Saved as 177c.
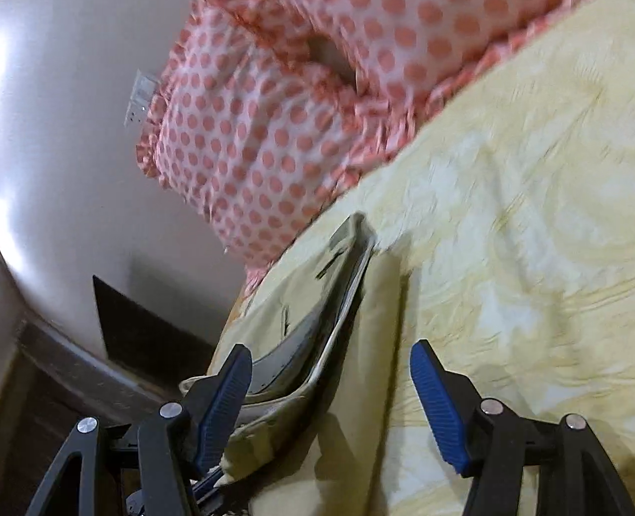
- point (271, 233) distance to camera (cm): 58
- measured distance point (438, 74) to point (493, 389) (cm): 34
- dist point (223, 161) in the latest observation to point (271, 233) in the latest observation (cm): 16
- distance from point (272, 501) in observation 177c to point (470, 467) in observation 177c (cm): 14
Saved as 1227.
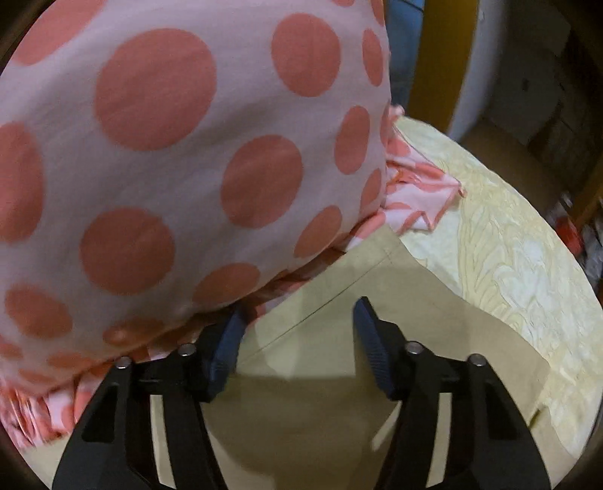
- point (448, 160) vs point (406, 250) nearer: point (406, 250)
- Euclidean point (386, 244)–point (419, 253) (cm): 3
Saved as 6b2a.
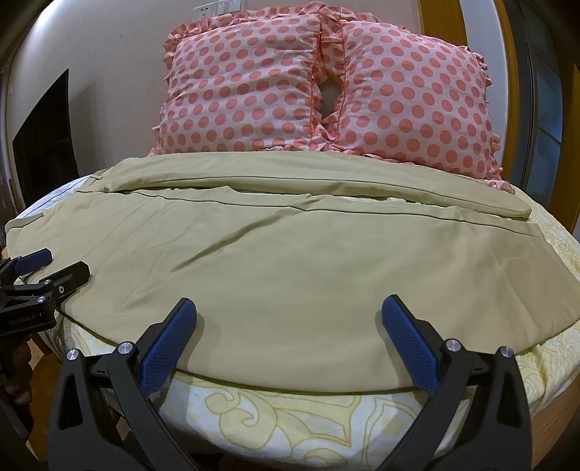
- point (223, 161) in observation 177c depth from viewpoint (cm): 53
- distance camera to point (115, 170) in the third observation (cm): 42
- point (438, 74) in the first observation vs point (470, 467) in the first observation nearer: point (470, 467) in the first observation
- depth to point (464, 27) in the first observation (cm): 23
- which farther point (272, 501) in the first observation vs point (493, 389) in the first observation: point (272, 501) in the first observation
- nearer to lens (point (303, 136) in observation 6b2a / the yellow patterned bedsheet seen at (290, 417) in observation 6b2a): yellow patterned bedsheet seen at (290, 417) in observation 6b2a
